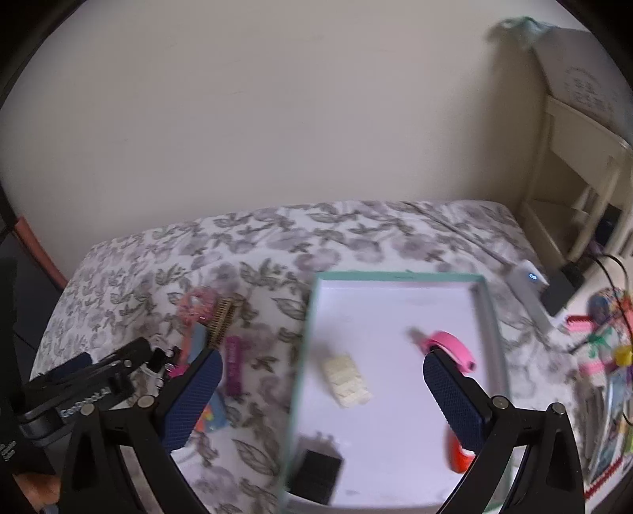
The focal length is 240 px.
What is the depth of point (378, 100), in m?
0.328
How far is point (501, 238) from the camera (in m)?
0.353
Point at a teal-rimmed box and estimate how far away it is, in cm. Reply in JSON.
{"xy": [493, 316], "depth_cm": 24.6}
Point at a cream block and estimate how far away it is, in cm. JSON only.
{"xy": [348, 380], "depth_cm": 20.9}
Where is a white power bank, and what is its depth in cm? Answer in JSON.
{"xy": [530, 285], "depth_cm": 25.4}
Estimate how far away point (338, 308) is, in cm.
31.4
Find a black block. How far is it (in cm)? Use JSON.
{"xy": [319, 471], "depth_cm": 17.2}
